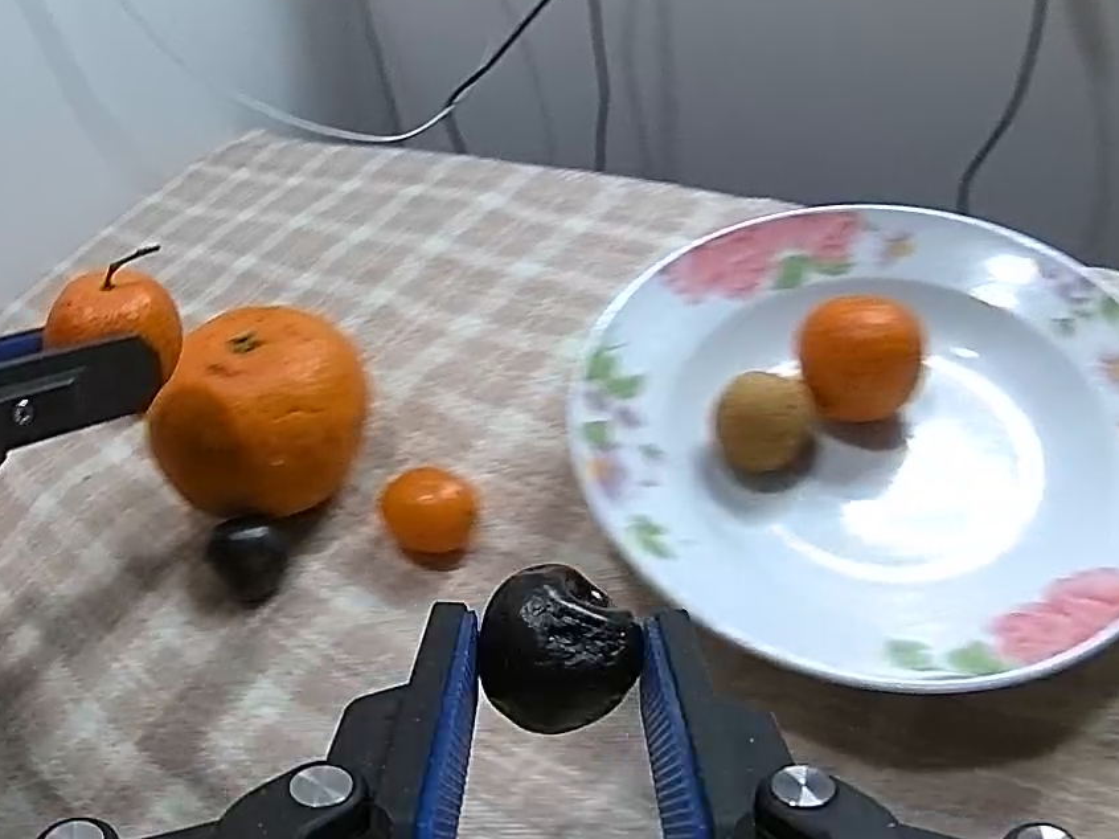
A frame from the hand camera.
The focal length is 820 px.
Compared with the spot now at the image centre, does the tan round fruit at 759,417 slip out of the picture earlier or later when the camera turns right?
Later.
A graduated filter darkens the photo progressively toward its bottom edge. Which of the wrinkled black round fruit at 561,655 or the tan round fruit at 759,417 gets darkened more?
The wrinkled black round fruit.
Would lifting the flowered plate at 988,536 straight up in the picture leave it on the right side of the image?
Yes.
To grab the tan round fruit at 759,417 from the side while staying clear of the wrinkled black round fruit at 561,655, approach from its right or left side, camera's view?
Right.
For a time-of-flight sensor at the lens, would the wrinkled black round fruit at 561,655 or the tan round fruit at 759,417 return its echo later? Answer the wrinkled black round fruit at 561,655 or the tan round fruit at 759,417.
The tan round fruit.
